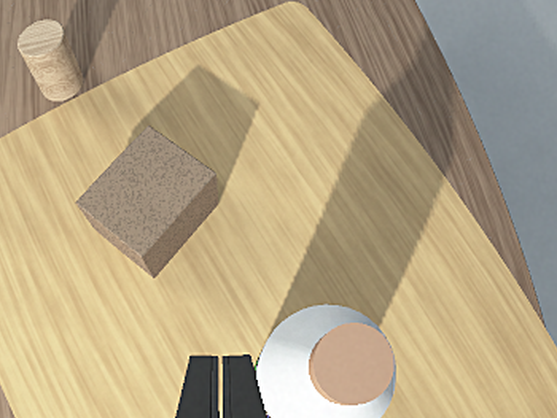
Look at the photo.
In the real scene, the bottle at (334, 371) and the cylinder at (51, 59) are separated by 0.311 metres, point to point.
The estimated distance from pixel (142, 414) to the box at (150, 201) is 0.143 metres.
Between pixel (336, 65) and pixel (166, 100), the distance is 0.147 metres.
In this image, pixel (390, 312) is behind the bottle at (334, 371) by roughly 0.183 metres.
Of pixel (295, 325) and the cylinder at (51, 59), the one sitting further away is the cylinder at (51, 59).
